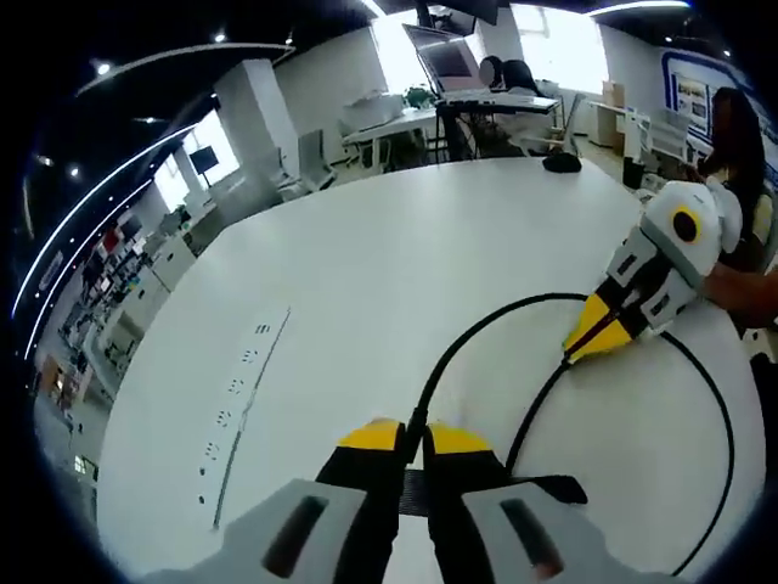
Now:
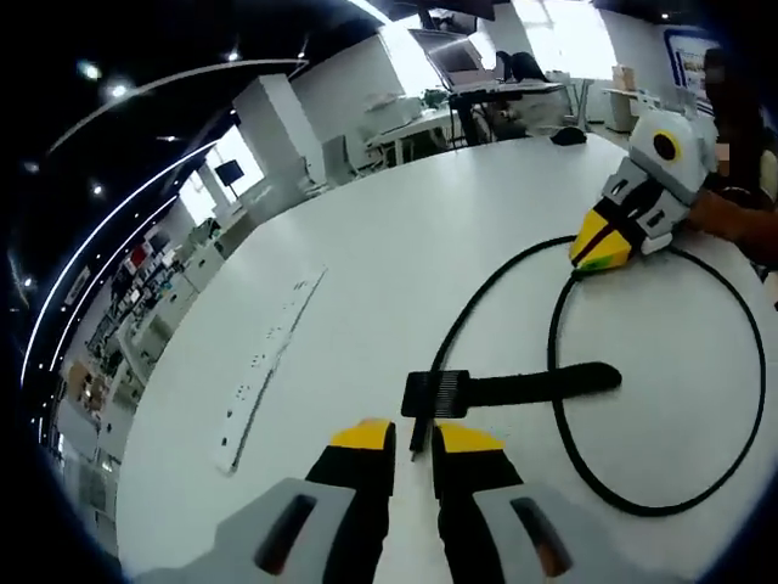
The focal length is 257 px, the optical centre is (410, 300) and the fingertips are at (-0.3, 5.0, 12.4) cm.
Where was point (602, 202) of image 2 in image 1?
[606, 283]
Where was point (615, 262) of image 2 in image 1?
[608, 350]
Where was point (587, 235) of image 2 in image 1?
[586, 324]
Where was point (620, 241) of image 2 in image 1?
[620, 333]
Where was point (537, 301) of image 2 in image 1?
[516, 371]
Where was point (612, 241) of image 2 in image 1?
[611, 333]
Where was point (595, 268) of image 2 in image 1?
[587, 357]
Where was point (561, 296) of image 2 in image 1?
[546, 384]
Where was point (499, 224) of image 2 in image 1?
[483, 260]
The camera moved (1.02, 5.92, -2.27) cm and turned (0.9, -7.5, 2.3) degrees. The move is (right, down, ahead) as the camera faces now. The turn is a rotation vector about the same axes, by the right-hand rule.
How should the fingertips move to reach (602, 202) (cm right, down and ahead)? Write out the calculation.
In image 1: (606, 283)
Lens distortion: too large to triangulate
Depth by eye ≈ 15.7 cm
Right of the camera ≈ 15.9 cm
Down from the camera ≈ -8.1 cm
From the fingertips = (right, down, depth) − fingertips = (15.9, -8.1, 15.7) − (-0.3, 5.0, 12.4) = (16.2, -13.1, 3.3) cm
Would the fingertips close on that exact spot? no
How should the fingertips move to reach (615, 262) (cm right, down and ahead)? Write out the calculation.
In image 1: (608, 350)
Lens distortion: too large to triangulate
Depth by eye ≈ 15.3 cm
Right of the camera ≈ 16.2 cm
Down from the camera ≈ -3.0 cm
From the fingertips = (right, down, depth) − fingertips = (16.2, -3.0, 15.3) − (-0.3, 5.0, 12.4) = (16.5, -8.0, 2.9) cm
Would the fingertips close on that exact spot? no
